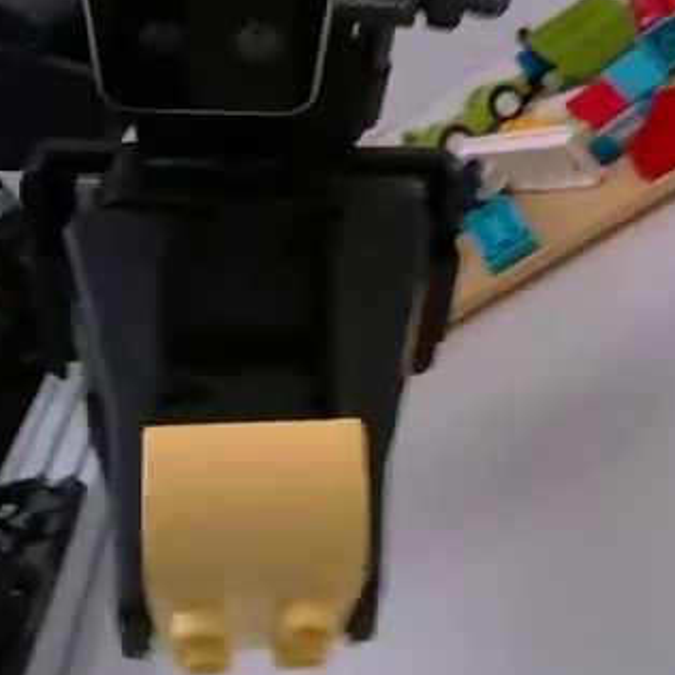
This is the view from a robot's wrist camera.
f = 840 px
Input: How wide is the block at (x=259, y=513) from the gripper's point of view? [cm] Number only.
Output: 3.2
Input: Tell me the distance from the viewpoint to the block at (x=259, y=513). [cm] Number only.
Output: 11.7
